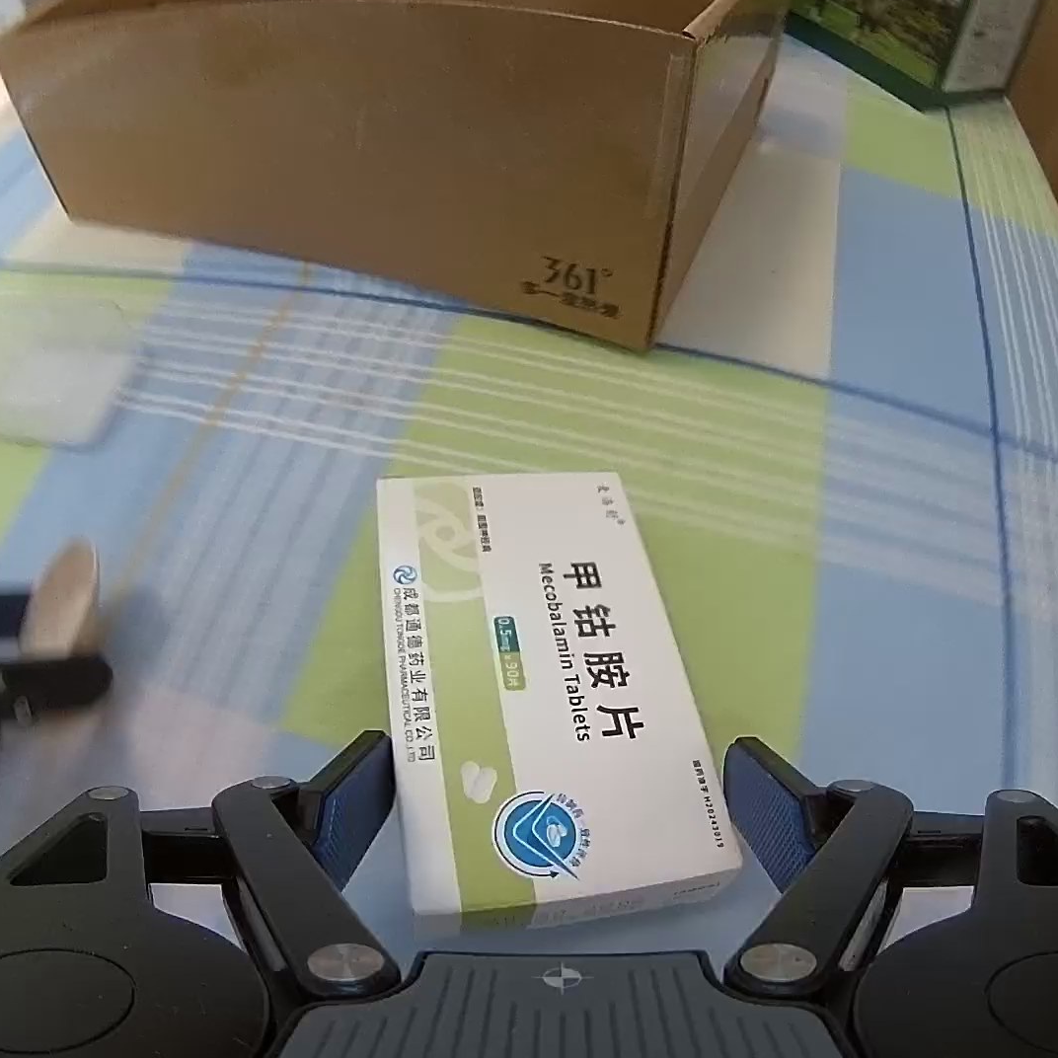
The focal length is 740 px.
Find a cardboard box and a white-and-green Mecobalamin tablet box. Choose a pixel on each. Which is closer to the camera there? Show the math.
Cardboard box: at (504, 101), depth ≈ 18.3 cm
White-and-green Mecobalamin tablet box: at (560, 783), depth ≈ 13.4 cm
Compare the depths: 13.4 < 18.3
Closer: white-and-green Mecobalamin tablet box
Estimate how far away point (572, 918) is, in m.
0.13
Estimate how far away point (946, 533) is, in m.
0.23
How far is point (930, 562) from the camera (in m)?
0.23
